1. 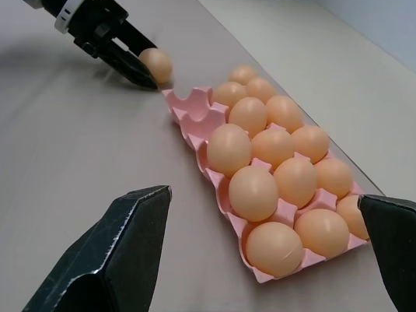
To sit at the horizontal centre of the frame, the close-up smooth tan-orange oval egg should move left.
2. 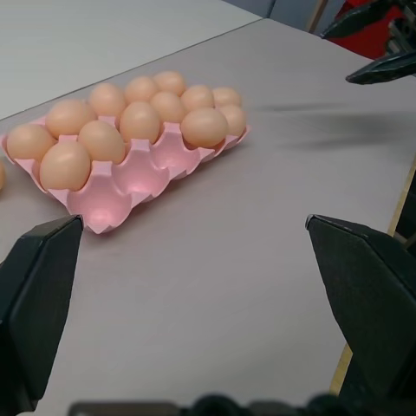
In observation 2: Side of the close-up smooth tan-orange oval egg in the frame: left.
